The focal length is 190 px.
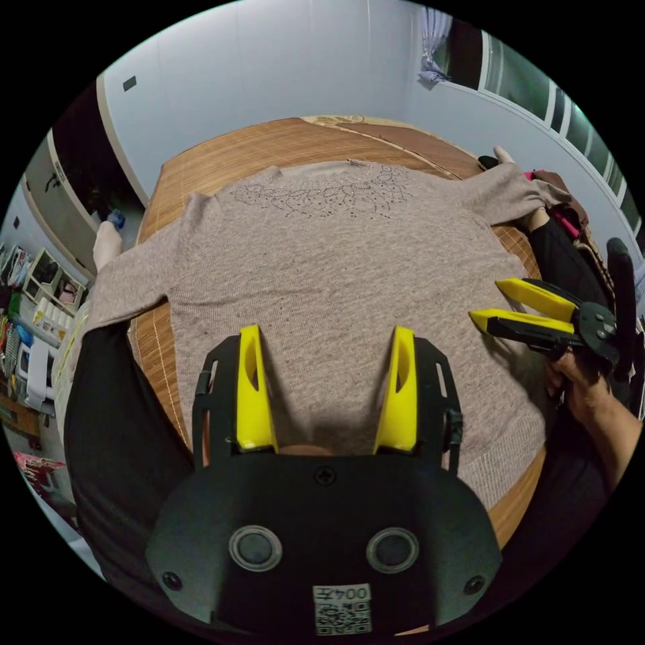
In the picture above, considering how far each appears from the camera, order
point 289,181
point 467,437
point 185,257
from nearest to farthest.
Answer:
1. point 467,437
2. point 185,257
3. point 289,181

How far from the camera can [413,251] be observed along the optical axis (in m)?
0.28

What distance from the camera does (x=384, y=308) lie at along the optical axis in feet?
0.77

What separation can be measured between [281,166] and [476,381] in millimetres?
663

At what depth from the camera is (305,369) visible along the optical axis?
20.6 centimetres

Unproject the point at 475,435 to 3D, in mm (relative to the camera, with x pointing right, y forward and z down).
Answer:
(185, 169, 133)

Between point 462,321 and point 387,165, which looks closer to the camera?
point 462,321

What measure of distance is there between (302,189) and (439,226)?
297 millimetres

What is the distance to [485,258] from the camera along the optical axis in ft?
0.91

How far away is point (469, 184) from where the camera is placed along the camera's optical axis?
0.35 metres

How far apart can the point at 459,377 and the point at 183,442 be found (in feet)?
1.14

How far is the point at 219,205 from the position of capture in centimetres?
32.3

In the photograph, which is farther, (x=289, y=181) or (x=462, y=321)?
(x=289, y=181)

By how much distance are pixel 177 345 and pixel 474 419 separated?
1.304 feet

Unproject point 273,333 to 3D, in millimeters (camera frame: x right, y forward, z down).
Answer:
(-63, 219, 6)

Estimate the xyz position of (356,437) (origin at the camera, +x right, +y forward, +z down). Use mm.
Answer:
(32, 179, 114)

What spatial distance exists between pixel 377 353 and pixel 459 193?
1.728 ft

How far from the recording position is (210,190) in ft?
1.22

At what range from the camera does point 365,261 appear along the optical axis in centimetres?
26.4

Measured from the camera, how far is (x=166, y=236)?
0.956ft

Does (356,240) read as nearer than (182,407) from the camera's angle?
No

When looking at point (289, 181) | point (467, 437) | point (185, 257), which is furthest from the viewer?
point (289, 181)

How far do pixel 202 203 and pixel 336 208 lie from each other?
0.30 meters
